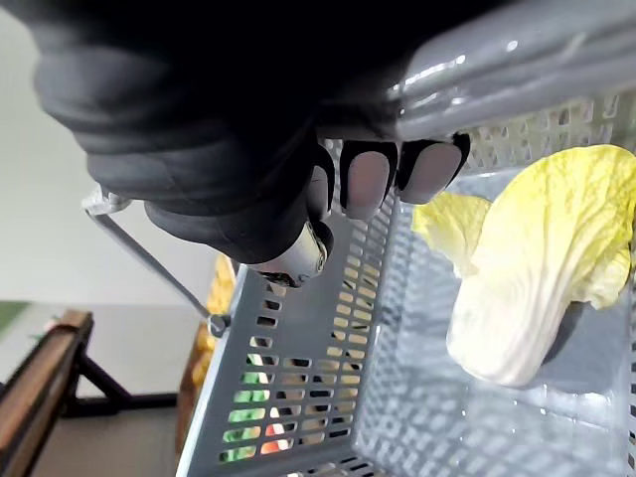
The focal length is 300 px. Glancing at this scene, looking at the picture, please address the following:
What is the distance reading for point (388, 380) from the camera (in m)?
0.30

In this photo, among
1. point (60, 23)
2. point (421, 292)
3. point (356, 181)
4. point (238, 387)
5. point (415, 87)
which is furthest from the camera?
point (421, 292)

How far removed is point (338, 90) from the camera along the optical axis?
6.3 centimetres

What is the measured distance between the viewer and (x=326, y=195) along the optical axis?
0.333 ft

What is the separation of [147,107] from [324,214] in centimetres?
7.0

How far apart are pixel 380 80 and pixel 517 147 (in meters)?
0.24

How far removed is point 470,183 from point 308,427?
268 mm

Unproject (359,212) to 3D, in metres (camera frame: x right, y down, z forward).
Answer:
(0.019, -0.015, 0.115)

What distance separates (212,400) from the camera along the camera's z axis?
0.694ft

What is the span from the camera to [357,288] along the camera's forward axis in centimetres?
30.8

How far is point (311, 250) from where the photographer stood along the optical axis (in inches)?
4.08

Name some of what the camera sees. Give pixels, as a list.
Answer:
- pale yellow-white cabbage (537, 272)

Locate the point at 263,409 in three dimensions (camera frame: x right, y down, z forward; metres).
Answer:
(-0.039, 0.138, 0.257)

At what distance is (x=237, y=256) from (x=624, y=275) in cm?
22.7

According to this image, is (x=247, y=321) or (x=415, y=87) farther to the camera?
(x=247, y=321)

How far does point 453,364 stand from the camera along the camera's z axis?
265 millimetres

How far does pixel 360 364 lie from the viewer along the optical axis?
0.31 m

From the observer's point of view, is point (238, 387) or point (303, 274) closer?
point (303, 274)
